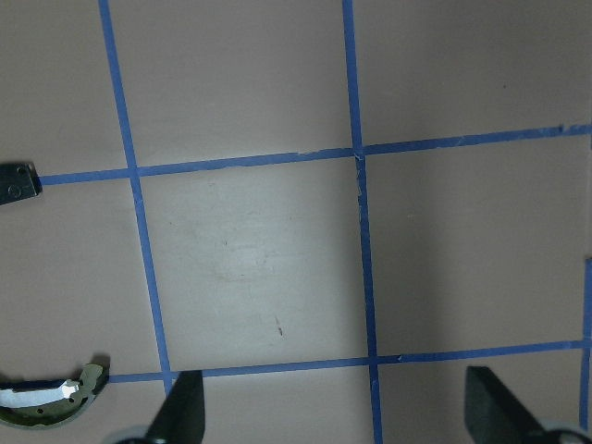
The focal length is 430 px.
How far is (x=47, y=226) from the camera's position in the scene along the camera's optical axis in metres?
0.470

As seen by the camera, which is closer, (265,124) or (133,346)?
(265,124)

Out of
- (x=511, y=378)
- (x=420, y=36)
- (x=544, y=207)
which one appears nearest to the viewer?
(x=420, y=36)

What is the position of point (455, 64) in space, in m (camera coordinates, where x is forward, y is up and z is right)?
(0.426, 0.159, 0.156)

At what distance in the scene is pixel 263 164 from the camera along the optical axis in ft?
1.479

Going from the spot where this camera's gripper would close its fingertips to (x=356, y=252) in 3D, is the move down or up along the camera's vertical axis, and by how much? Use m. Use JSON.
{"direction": "up", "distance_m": 0.026}

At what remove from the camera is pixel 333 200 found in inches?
17.97

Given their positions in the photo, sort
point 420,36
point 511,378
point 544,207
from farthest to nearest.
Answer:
1. point 511,378
2. point 544,207
3. point 420,36

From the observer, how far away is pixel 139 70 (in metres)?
0.435

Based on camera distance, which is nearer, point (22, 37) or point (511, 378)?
point (22, 37)

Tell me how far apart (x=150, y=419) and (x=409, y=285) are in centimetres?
34.7

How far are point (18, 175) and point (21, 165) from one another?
0.036 ft

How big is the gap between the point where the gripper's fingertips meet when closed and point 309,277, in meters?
0.314

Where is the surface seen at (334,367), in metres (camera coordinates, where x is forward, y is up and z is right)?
(0.496, -0.166, 0.041)

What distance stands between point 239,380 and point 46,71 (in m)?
0.393

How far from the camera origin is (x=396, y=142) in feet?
1.454

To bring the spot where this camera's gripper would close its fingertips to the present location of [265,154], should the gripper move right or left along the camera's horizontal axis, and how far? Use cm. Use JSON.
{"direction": "left", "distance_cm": 4.6}

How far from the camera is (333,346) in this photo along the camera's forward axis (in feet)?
1.609

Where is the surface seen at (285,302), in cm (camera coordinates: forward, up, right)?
(48.1, -8.9, -1.5)

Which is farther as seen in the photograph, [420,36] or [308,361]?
[308,361]

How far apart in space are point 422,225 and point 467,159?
3.22 inches

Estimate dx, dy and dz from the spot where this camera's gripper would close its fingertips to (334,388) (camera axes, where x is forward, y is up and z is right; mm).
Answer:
(341, -134, 29)

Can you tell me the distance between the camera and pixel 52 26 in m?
0.428

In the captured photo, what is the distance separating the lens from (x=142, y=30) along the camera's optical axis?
1.401 feet

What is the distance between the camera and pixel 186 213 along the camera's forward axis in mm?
463

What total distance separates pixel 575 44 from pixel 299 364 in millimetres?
442

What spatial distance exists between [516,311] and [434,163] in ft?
0.631
